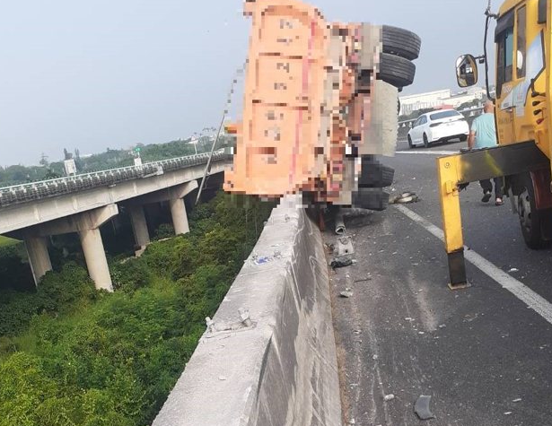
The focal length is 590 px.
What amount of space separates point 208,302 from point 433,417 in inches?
248

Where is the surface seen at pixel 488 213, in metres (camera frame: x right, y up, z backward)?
(3.34, -0.01, -9.33)

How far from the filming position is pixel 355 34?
6.67m

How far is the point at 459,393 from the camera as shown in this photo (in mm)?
3721

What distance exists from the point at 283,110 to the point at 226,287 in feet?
14.1

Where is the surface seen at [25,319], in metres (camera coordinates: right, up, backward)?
(-14.35, -6.12, -33.30)

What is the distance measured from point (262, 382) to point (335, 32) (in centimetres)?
461

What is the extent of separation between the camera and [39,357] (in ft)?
35.4

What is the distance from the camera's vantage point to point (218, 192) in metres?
20.9

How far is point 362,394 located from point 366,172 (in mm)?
5646

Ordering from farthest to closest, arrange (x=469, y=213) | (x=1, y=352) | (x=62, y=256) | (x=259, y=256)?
1. (x=62, y=256)
2. (x=1, y=352)
3. (x=469, y=213)
4. (x=259, y=256)

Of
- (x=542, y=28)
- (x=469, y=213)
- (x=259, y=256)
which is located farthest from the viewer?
(x=469, y=213)

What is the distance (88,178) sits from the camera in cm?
3581

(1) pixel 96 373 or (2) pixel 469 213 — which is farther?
(2) pixel 469 213

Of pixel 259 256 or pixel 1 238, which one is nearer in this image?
pixel 259 256

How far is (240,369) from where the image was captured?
2.54 meters

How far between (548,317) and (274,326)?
2.67 m

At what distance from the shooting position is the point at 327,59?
612cm

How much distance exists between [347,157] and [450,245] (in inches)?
79.0

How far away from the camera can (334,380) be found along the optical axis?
4.00 metres

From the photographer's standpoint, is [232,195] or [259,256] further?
[232,195]

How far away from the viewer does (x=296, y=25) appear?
19.0ft

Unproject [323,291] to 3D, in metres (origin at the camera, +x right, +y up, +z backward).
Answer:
(0.47, -0.78, -5.90)
